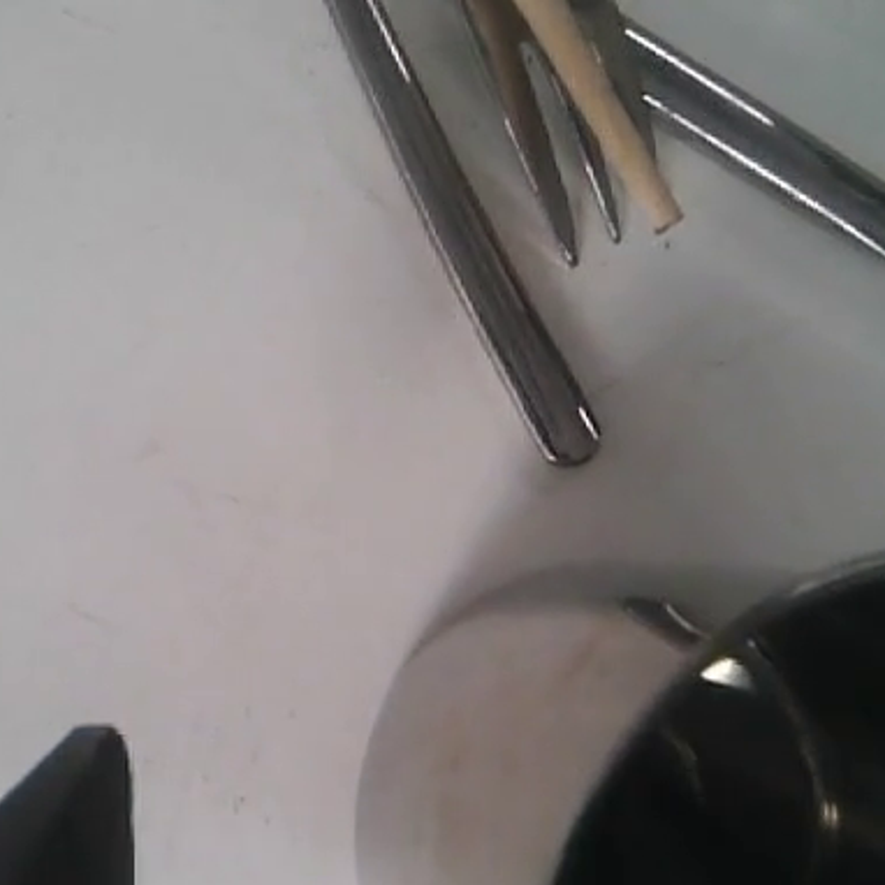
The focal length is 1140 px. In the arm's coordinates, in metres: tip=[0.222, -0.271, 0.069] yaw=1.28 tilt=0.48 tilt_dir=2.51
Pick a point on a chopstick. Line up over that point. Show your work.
Chopstick: pixel (638, 167)
Where the gripper would land: (292, 755)
Error right in the image ≈ 0.045 m
Error up in the image ≈ 0.082 m
Image right, in the arm's axes = (cos(yaw), sin(yaw)) = (cos(1.28), sin(1.28)) = (0.287, 0.958)
Image up, in the arm's axes = (-sin(yaw), cos(yaw)) = (-0.958, 0.287)
Move = error right × image right + error up × image up = 0.045 × (0.287, 0.958) + 0.082 × (-0.958, 0.287) = (-0.066, 0.067) m
New position = tip + move = (0.222, -0.271) + (-0.066, 0.067) = (0.156, -0.204) m
Length of the move = √((-0.066)² + 0.067²) = 0.094 m
Already lined up (within 0.02 m)? 0.094 ≥ 0.02, so no
